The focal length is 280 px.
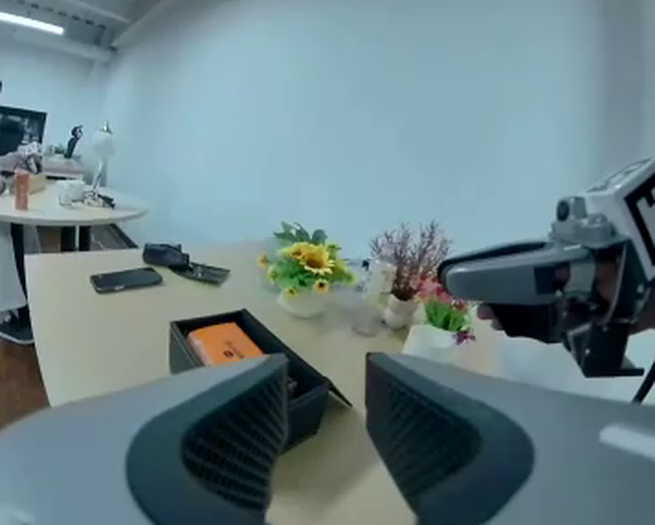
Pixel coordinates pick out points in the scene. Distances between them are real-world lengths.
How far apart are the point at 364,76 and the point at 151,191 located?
84.79 inches

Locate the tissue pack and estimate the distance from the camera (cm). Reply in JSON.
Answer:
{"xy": [222, 342], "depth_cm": 37.1}

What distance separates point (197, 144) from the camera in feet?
5.79

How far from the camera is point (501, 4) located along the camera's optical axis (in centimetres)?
67.1

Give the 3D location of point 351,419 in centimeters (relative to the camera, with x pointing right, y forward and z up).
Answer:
(3.5, 39.7, -23.8)

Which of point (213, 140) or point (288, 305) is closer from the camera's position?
point (288, 305)

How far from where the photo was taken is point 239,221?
158.1cm

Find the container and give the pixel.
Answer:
[294,393]

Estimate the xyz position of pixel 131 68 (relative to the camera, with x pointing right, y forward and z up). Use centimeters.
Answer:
(-243.5, 244.8, 229.4)

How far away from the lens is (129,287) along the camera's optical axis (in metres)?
0.56

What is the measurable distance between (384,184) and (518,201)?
0.51 meters

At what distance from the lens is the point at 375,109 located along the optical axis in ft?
3.43

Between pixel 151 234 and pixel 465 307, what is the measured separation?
2.60 m

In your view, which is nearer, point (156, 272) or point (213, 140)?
point (156, 272)

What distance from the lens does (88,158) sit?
3306mm

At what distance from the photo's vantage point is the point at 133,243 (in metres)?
2.54

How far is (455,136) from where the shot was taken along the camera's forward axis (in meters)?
0.89

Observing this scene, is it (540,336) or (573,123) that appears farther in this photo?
(573,123)

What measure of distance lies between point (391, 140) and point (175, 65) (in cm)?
219.8
